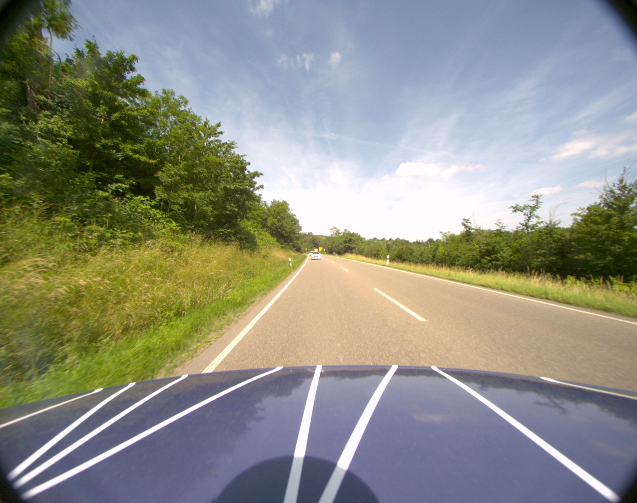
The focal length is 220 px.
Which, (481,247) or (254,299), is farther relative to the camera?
(481,247)

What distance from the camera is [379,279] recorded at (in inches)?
516

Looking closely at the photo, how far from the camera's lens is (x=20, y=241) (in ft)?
15.6

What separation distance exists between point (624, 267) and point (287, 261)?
28.4 meters

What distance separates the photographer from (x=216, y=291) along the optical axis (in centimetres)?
750

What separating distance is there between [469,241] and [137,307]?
36927 millimetres

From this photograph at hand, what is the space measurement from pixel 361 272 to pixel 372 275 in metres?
1.96

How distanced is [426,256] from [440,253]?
2.41 m

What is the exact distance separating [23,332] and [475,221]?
30.6 meters

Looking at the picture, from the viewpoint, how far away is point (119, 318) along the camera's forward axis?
455cm

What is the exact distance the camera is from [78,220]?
6377 mm

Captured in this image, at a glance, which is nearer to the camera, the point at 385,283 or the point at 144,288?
the point at 144,288

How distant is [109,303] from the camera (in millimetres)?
5097

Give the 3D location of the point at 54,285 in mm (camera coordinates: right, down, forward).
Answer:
(-4991, 600, 4215)

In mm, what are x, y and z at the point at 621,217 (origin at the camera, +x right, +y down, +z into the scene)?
(19339, -2318, 14344)

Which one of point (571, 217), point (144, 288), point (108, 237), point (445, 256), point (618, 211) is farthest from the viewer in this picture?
point (445, 256)

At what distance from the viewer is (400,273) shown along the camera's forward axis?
16.3 m

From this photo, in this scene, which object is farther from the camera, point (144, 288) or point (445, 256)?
point (445, 256)

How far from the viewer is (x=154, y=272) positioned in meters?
6.84

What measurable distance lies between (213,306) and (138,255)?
281 cm

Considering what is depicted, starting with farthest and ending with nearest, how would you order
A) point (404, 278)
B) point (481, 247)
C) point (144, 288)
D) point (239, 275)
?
point (481, 247), point (404, 278), point (239, 275), point (144, 288)

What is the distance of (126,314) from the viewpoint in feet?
15.1

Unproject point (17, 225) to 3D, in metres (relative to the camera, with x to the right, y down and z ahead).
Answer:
(-6.62, -0.62, 4.90)
